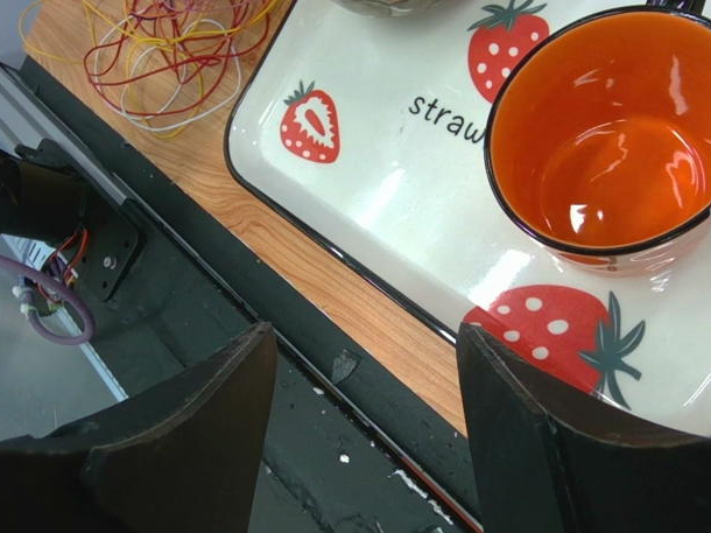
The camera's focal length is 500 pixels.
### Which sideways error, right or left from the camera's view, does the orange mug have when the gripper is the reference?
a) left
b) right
b)

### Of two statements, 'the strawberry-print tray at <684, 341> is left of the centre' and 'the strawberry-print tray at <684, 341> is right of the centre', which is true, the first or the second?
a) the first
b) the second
b)

